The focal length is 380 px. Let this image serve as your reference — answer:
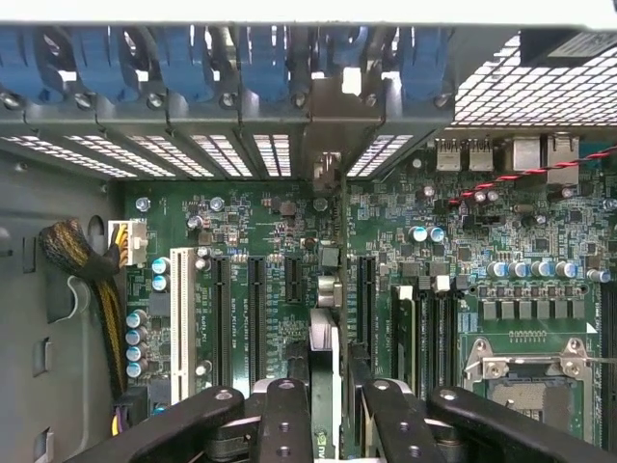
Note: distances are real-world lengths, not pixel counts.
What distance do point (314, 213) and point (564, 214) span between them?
14.7 centimetres

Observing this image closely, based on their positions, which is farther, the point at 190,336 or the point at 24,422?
the point at 190,336

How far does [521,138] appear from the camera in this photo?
0.191 metres

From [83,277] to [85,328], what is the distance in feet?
0.155

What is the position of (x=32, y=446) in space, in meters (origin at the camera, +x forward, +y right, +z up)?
(0.150, -0.110, -0.084)

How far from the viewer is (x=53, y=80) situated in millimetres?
99

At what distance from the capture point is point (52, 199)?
0.529ft

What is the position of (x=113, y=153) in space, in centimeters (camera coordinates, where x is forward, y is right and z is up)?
(14.6, -7.5, 3.2)

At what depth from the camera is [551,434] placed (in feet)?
0.265

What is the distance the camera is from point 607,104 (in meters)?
0.150

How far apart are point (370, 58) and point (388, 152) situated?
50 mm

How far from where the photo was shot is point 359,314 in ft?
0.705

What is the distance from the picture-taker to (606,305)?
21.7cm

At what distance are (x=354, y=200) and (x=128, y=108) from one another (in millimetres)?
137

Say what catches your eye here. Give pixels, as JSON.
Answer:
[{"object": "upright gpu", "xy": [325, 327]}]

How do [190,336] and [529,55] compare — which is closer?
[529,55]

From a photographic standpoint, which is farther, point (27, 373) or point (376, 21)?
point (27, 373)

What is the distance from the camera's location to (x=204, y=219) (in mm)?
215
